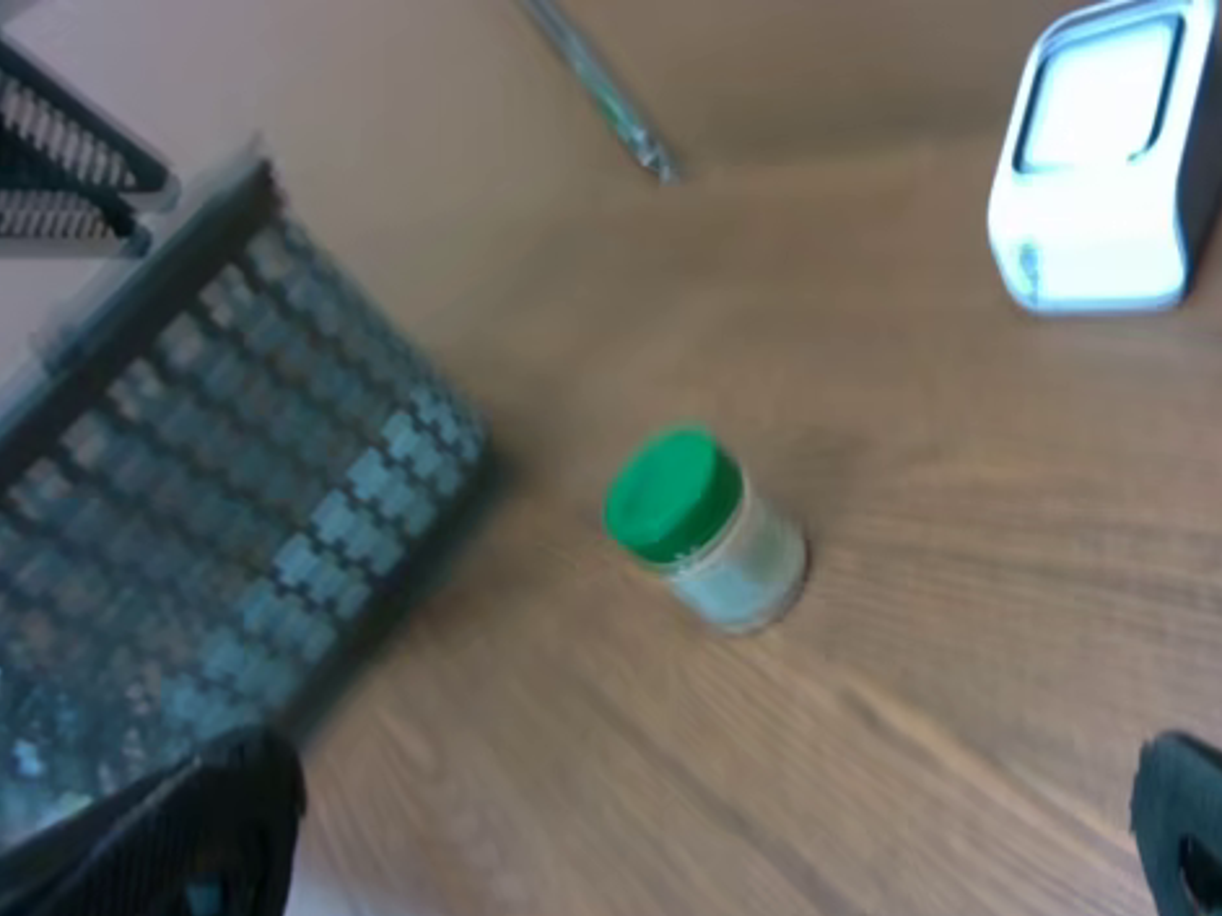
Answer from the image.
will need to grip the green-lidded jar, how wide is it
A) 0.056 m
B) 0.018 m
C) 0.038 m
D) 0.026 m
Answer: A
Measure longest side of the green-lidded jar.
A) 0.031 m
B) 0.057 m
C) 0.188 m
D) 0.104 m
Answer: D
